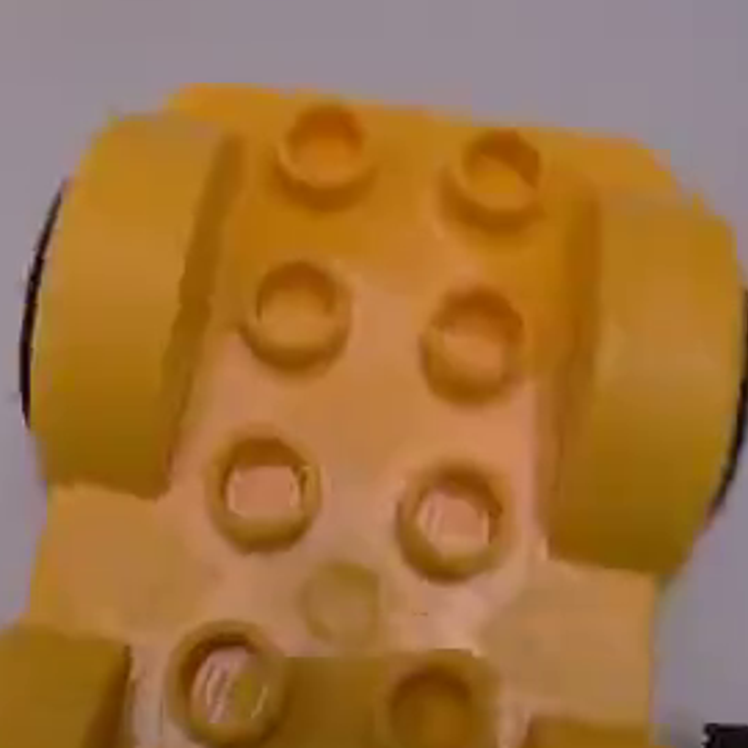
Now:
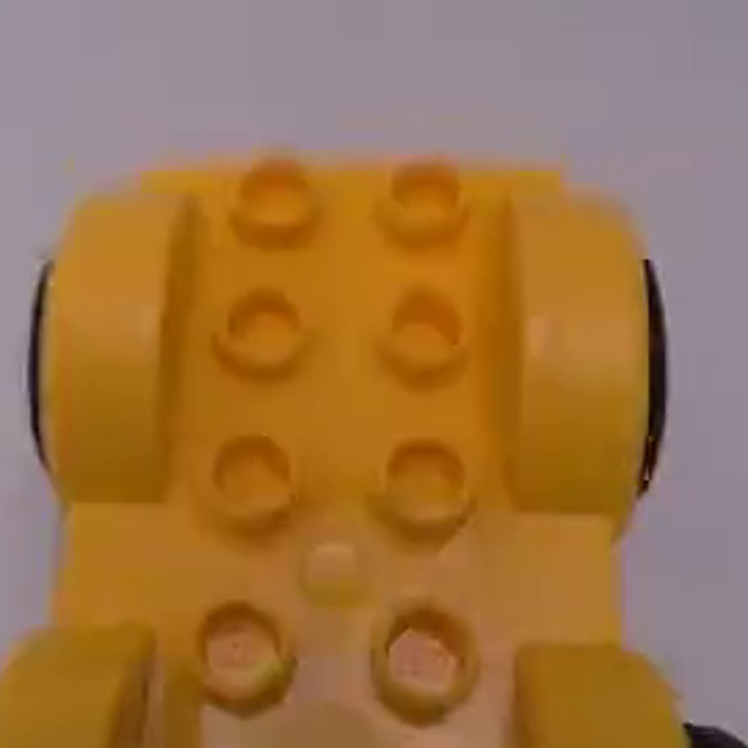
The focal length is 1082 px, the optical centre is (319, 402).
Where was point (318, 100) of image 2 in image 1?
hidden
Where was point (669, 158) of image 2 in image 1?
[573, 125]
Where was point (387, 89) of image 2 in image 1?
hidden
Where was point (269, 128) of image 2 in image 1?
hidden
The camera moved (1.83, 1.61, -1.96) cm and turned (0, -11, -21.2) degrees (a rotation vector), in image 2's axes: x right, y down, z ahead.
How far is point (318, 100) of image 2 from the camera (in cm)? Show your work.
Same point in image 1: hidden, so can't triangulate
Depth ≈ 14.3 cm
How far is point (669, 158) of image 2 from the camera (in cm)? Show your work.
Same point in image 1: (573, 125)
Lens distortion: small
Without the rotation = (573, 125) rotated by (0, 11, 21.2) degrees = (893, 263)
Parallax in x = 893 − 669 = 224 px
Pixels from centre = 893 − 319 = 574 px
Depth = (focal length × move right − pixels from centre × move ahead) ÷ parallax = (1082 × 1.83 − 574 × (-1.96)) ÷ 224 = (1980.06 − (-1125.04)) ÷ 224 = 3105.1 ÷ 224 = 13.9 cm
